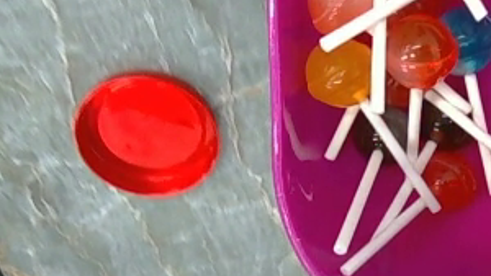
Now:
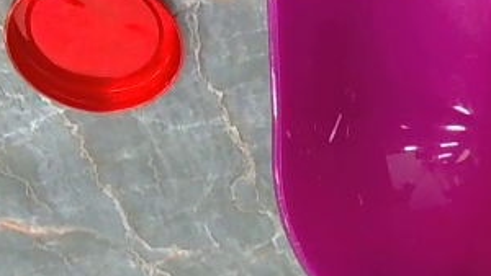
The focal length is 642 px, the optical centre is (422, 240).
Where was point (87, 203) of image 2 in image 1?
out of view
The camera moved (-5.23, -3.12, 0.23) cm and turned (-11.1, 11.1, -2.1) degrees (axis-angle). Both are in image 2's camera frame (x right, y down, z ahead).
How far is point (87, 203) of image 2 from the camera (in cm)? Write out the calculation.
Same point in image 1: out of view, so can't triangulate
Estimated depth ≈ 33.2 cm
